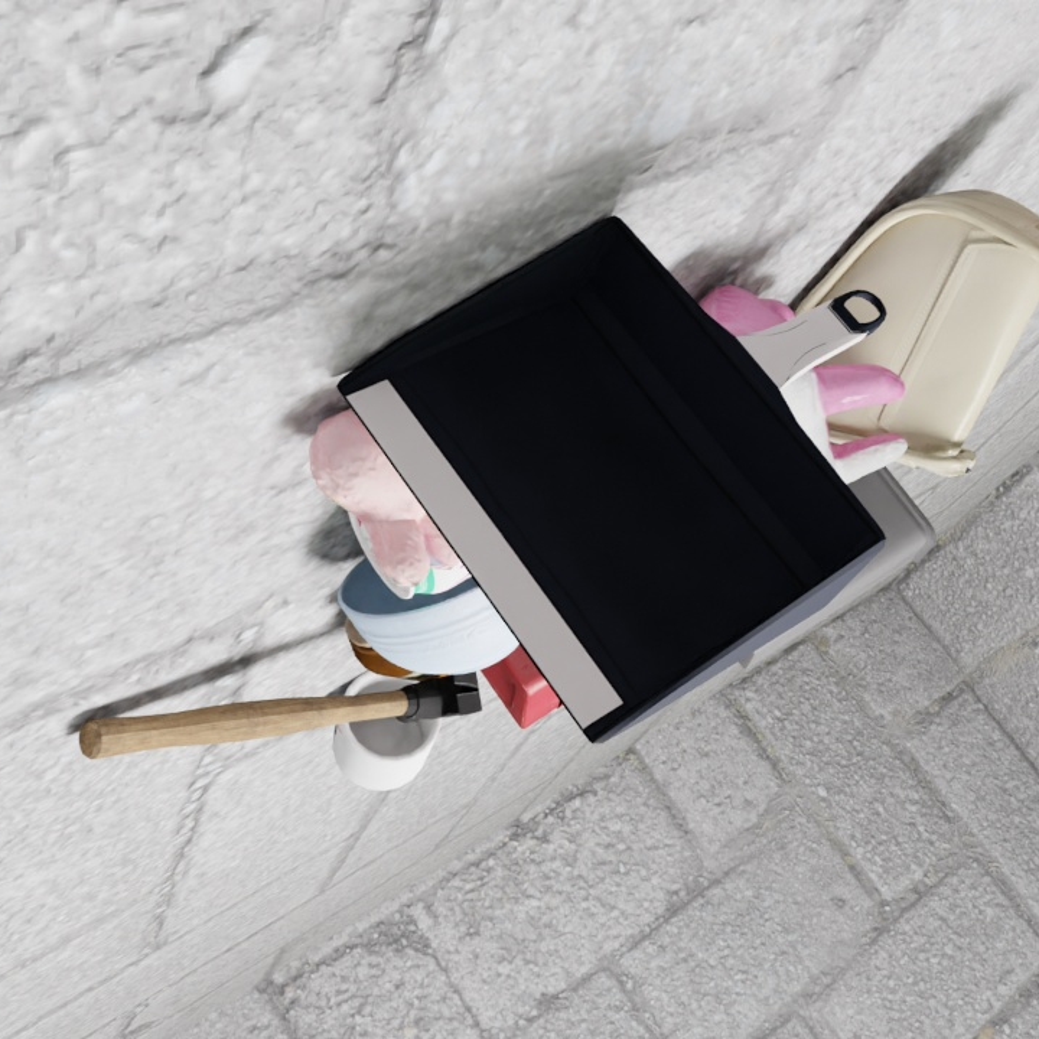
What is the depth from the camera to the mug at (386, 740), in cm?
123.5
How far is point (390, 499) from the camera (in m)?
0.710
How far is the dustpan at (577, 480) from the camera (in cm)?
69.8
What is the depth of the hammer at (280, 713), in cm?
96.8
